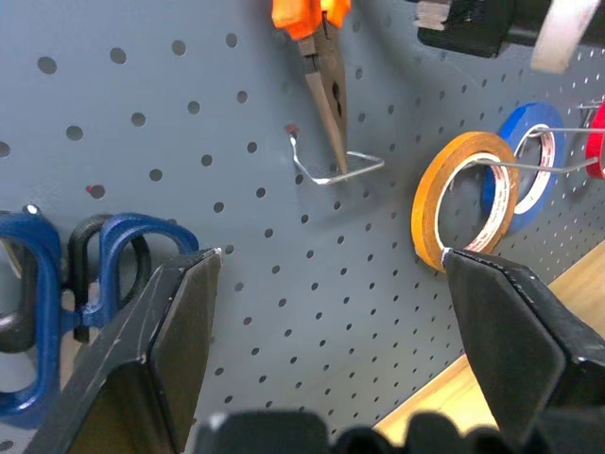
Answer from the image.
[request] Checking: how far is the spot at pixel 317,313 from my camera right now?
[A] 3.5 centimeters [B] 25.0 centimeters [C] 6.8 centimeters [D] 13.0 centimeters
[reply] [B] 25.0 centimeters
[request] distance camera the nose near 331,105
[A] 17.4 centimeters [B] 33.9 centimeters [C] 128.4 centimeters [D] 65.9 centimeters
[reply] [A] 17.4 centimeters
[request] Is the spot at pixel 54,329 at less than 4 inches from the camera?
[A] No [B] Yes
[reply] [A] No
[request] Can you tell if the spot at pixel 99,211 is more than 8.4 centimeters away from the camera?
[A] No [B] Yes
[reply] [B] Yes
